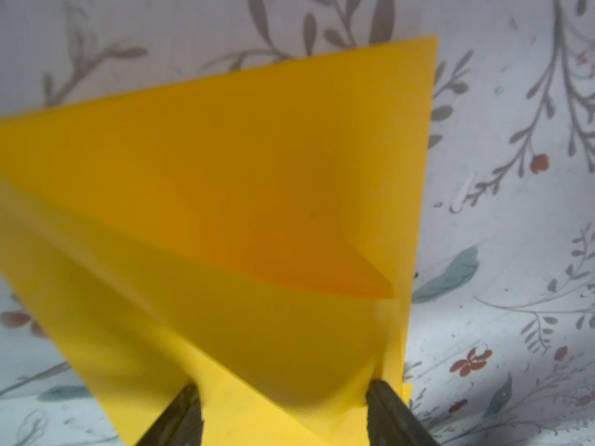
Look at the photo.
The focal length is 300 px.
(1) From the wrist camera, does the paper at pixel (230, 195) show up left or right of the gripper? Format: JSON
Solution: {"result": "left"}
